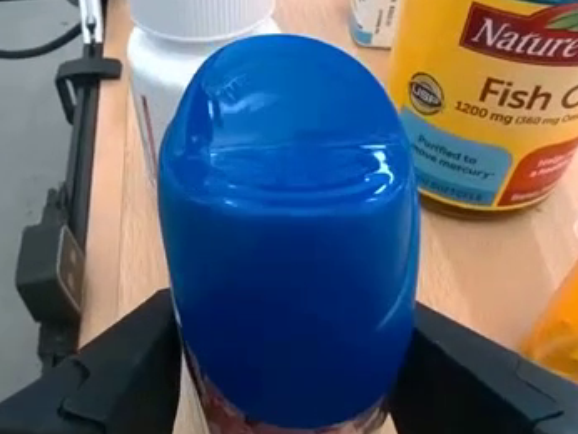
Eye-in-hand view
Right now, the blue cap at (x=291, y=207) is 47 millimeters from the gripper tips.
